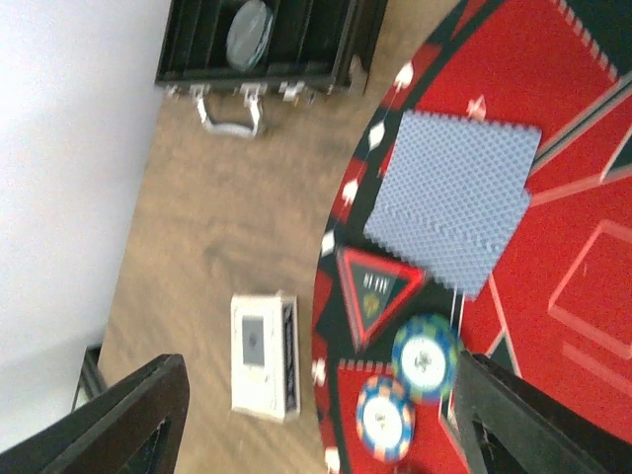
Say the depth of the card box at (262, 355).
It's about 30.0 cm away.
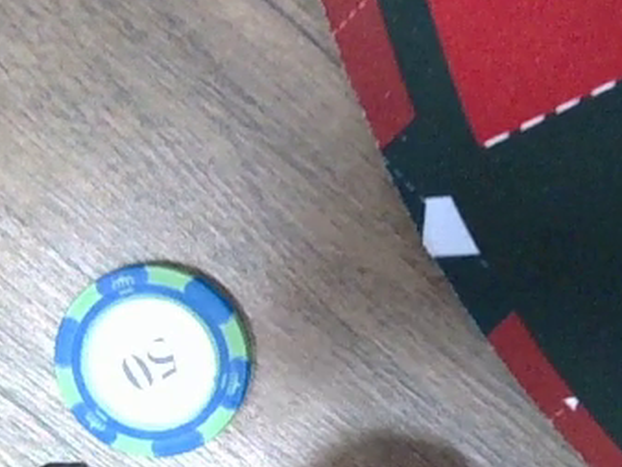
Say the depth of point (508, 71).
It's about 13.7 cm away.
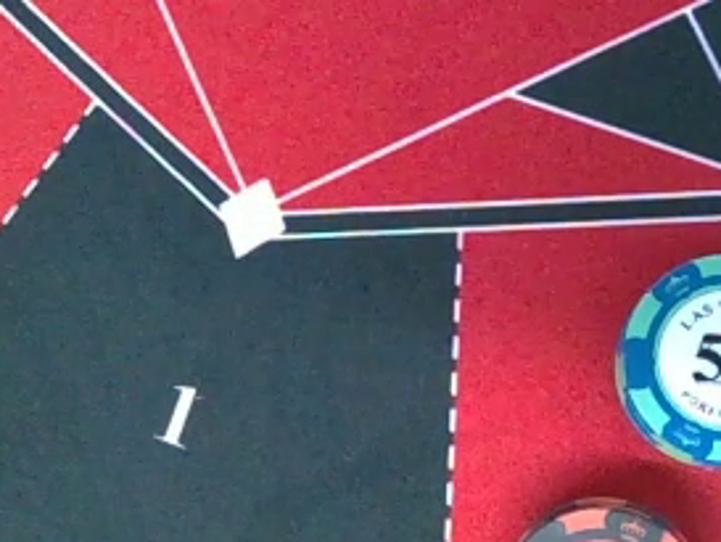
Say the depth of point (584, 397).
It's about 20.8 cm away.
